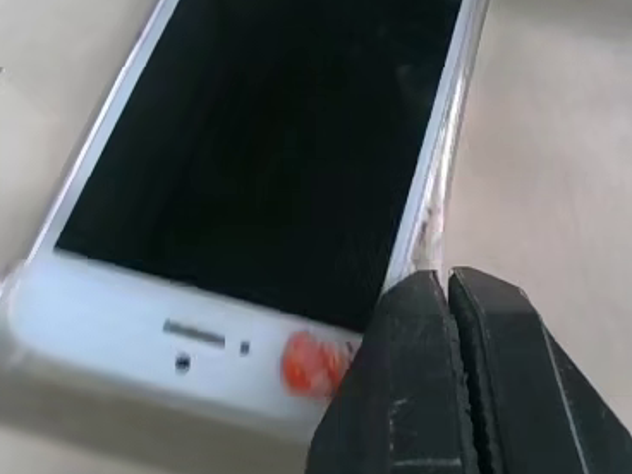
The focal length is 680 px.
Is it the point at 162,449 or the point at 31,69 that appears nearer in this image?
the point at 162,449

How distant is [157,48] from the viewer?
4.77 inches

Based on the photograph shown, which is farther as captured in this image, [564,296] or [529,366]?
[564,296]

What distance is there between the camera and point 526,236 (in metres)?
0.11

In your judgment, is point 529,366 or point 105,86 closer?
point 529,366

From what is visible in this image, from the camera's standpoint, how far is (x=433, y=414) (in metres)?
0.06

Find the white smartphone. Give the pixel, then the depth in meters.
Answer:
[268,124], 0.113 meters

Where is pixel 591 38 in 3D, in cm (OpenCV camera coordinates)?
(5.4, -3.9, 12.9)

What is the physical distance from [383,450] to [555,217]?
6.8 cm

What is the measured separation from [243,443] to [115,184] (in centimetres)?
4.5

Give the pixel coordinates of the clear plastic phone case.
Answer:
[445, 145]

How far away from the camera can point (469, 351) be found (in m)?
0.07

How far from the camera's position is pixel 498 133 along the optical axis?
4.67 inches

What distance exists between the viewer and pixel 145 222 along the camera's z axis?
105mm

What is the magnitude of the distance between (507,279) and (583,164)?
0.03 meters

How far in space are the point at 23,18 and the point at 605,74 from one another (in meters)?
0.11

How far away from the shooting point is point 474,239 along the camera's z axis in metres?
0.11

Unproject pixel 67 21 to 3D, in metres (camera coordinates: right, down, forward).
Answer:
(-0.044, -0.039, 0.128)

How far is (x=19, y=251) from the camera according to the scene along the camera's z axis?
108 mm
